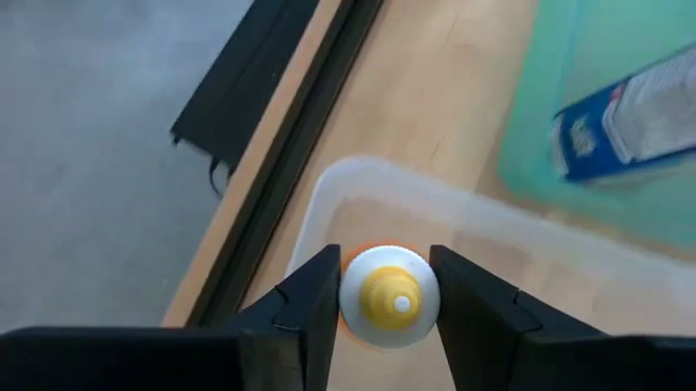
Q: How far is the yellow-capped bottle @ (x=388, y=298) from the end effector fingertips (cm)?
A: 2.5 centimeters
